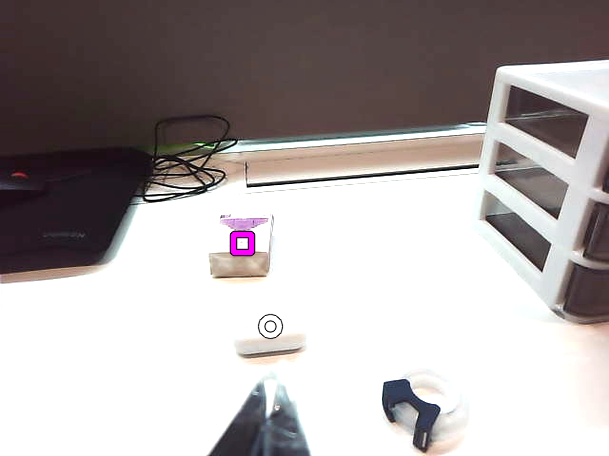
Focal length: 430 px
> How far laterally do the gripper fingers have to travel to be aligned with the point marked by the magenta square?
Estimate: 0.056 m left.
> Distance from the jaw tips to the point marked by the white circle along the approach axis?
Looks like 0.168 m.
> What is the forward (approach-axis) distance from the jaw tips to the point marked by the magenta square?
0.266 m along the approach axis.
